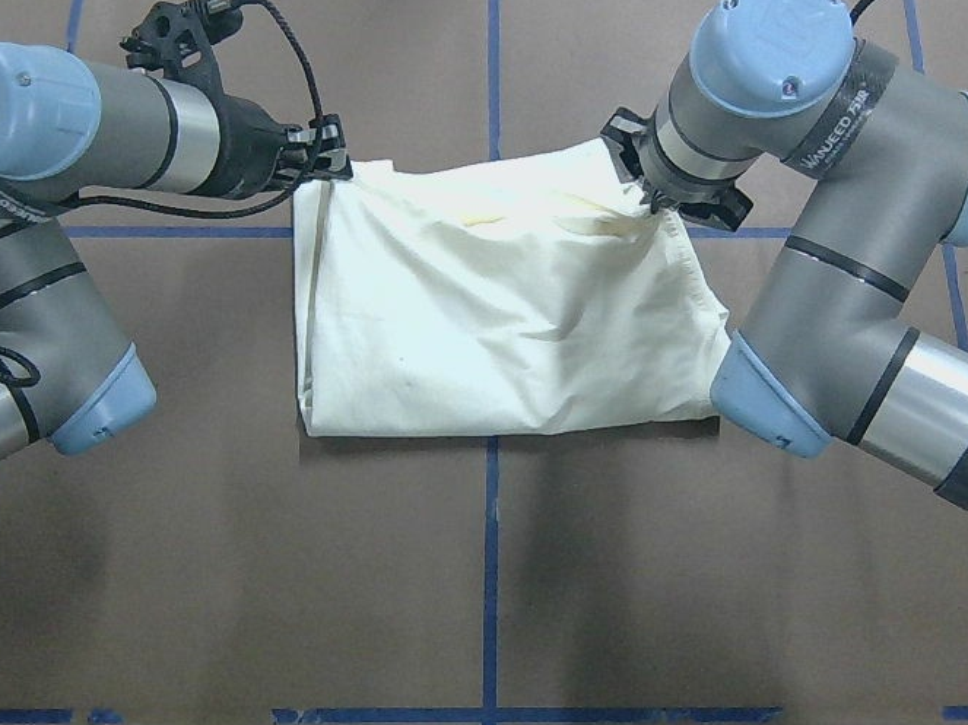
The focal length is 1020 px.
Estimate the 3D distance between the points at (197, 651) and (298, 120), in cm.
47.1
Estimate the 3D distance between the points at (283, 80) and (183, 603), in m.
0.478
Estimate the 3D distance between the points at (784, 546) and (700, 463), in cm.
9.2
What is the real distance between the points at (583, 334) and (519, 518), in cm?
16.2
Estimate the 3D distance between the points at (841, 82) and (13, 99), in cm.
45.1
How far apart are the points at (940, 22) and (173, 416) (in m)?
0.795
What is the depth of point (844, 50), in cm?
52.6
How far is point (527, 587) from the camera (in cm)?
79.2
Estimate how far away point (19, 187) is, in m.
0.615
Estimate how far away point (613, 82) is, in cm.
95.4
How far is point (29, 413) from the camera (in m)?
0.638
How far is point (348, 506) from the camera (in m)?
0.813
